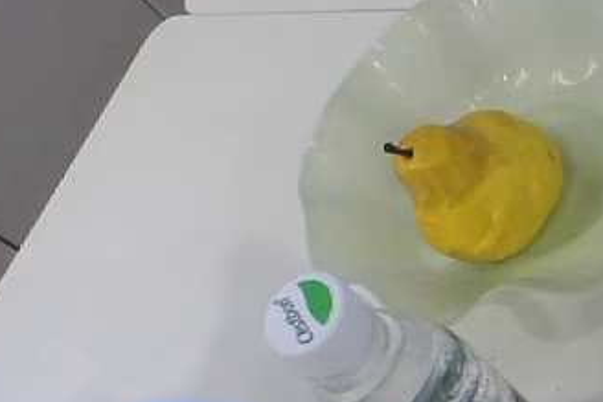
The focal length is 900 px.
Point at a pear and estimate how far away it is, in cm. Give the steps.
Location: (484, 184)
Opposite edges: (414, 207), (563, 166)
Size in pixels = √((563 − 414)² + (207 − 166)²) = 155 px
Physical size ≈ 7.1 cm
Depth = focal length × physical size / size in pixels = 900 × 7.1 / 155 = 41.2 cm
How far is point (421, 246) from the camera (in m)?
0.480
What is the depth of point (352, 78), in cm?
52.9
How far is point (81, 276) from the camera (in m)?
0.728
